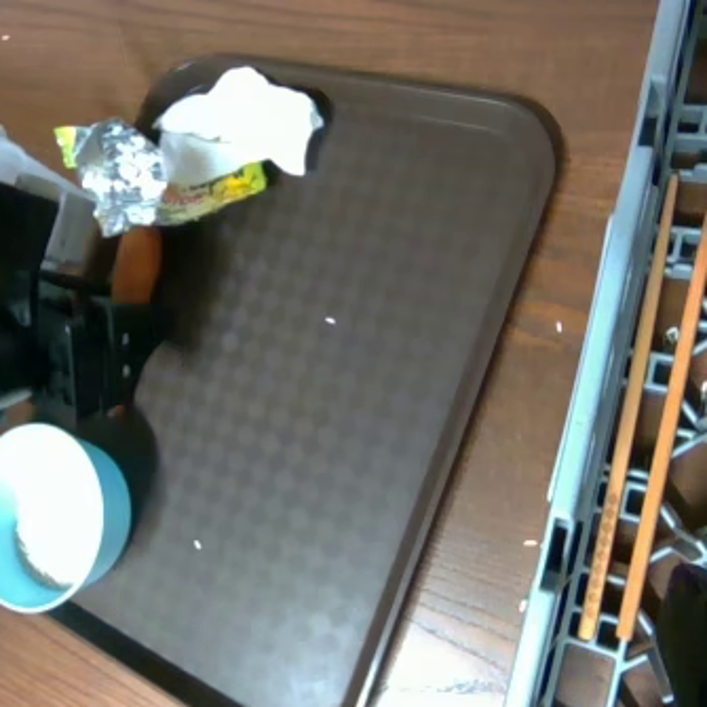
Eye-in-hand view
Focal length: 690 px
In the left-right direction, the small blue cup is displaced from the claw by 18.7 centimeters to the left.
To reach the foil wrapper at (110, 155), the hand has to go left.
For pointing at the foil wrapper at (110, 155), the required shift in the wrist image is up.
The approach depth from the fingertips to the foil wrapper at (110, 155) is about 42.1 centimeters.
